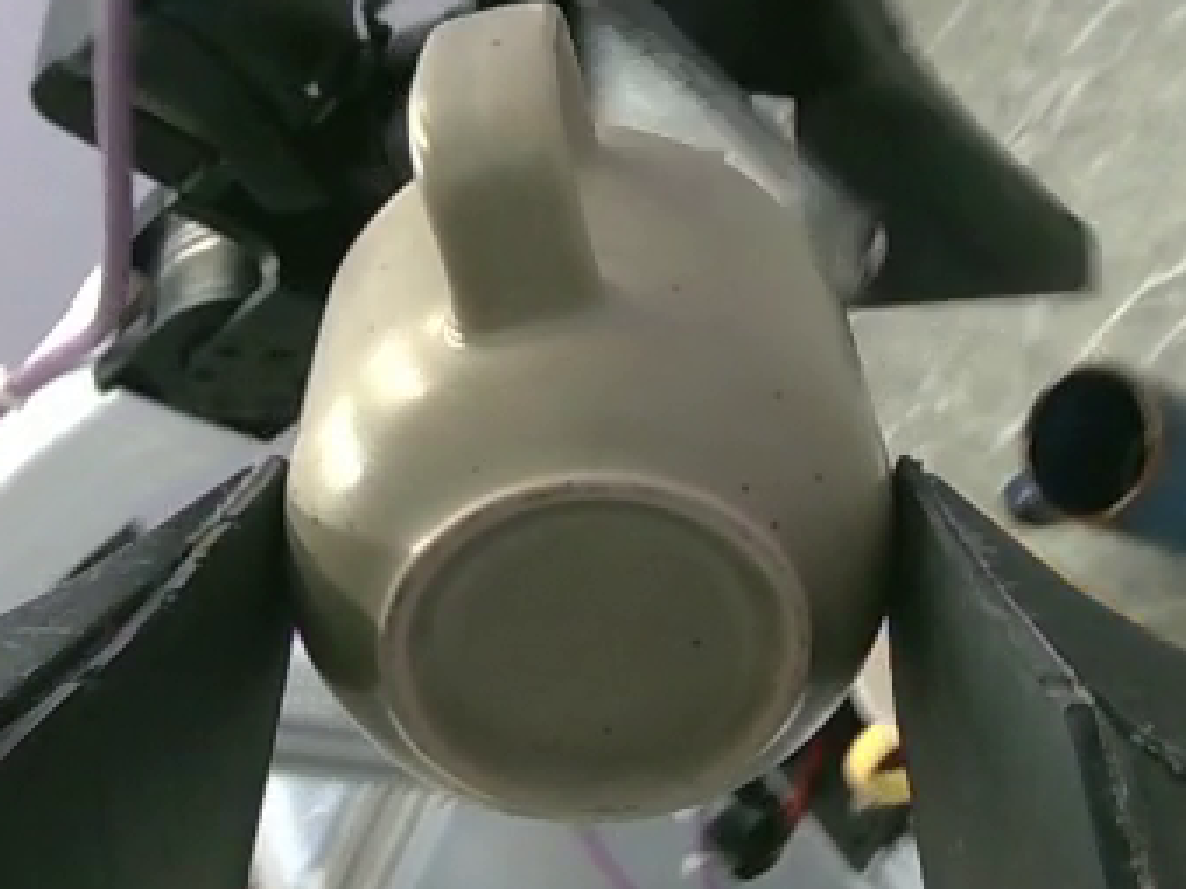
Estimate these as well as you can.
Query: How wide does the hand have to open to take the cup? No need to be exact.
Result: 6 centimetres
